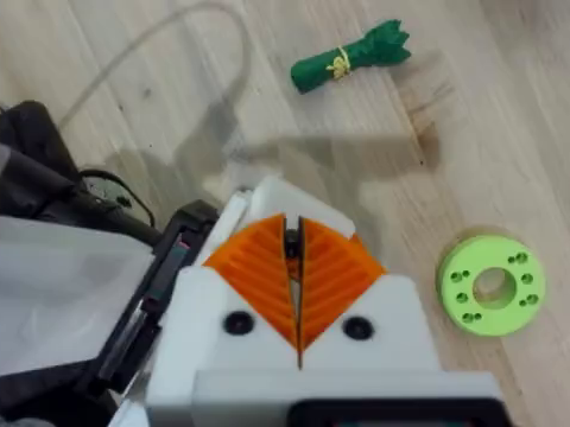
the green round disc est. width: 0.090 metres
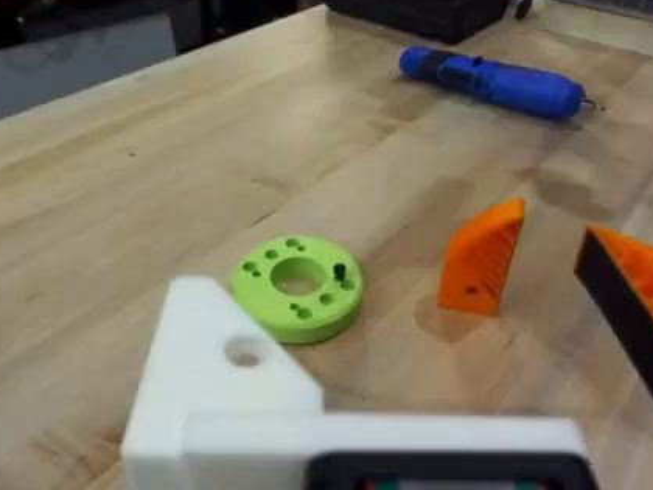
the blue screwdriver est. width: 0.042 metres
